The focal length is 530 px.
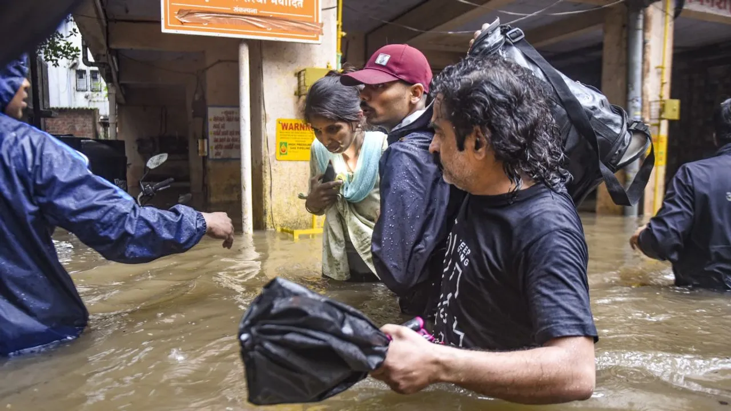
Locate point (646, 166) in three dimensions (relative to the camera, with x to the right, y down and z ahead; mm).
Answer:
(1249, -174, 2344)

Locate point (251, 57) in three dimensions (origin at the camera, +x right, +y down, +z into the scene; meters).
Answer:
(-1.62, -2.09, 7.49)

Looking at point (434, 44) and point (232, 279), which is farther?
point (434, 44)

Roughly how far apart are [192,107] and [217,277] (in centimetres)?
1007

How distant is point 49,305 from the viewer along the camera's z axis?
2.52m

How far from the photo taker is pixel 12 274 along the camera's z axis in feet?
7.83

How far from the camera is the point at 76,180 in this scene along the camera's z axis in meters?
2.38

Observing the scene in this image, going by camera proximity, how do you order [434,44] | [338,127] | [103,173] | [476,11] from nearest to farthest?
[338,127] → [103,173] → [476,11] → [434,44]

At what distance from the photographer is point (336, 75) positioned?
3.51m

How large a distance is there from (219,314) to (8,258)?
126 cm

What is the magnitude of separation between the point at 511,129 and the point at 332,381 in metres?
0.89

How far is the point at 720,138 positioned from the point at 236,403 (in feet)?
12.4

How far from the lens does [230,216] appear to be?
8.98 metres

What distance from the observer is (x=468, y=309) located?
178 cm

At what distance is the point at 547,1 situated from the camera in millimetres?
9383

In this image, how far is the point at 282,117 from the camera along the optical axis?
694cm

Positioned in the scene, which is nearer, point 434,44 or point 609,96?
point 609,96

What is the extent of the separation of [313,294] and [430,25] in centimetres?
943

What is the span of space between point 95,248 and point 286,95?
473cm

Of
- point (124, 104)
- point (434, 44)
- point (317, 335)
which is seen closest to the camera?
point (317, 335)

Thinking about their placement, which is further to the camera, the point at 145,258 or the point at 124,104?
the point at 124,104

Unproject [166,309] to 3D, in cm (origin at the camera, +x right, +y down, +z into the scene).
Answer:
(-129, 68, 343)

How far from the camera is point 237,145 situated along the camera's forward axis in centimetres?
1127
